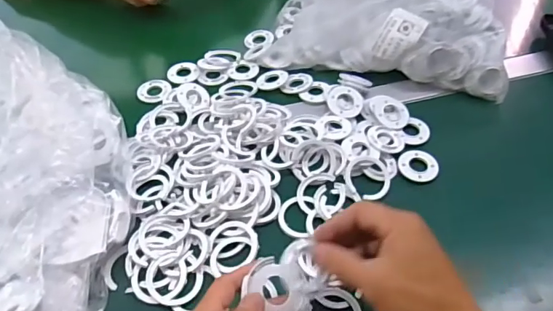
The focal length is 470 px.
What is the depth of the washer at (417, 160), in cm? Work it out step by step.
Edge pixels: (397, 166), (438, 166)
Real span ≈ 4.8 cm
Span in pixels = 438 − 397 = 41 px
Distance from the camera = focal length × real span / span in pixels = 470 × 4.8 / 41 = 55.0 cm
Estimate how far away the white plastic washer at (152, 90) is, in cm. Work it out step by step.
Edge pixels: (136, 94), (172, 88)
Real span ≈ 4.9 cm
Span in pixels = √((172 − 136)² + (94 − 88)²) = 36 px
Distance from the camera = focal length × real span / span in pixels = 470 × 4.9 / 36 = 64.0 cm
